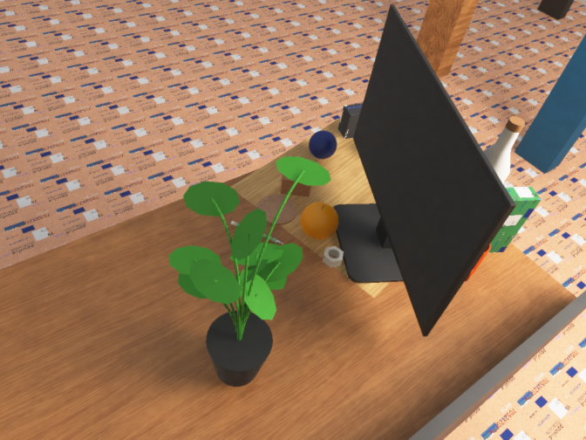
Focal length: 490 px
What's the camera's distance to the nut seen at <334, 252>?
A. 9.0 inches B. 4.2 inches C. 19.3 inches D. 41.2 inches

D

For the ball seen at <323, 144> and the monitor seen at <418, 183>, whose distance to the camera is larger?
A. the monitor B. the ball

B

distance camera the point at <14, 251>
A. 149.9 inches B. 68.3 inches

B

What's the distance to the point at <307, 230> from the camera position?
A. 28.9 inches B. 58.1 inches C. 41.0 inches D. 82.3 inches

C

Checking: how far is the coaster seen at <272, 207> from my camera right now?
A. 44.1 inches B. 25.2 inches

A

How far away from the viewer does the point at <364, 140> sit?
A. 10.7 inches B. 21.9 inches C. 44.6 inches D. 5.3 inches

C

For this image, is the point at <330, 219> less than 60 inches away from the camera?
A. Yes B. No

A

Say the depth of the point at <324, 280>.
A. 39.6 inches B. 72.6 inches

A

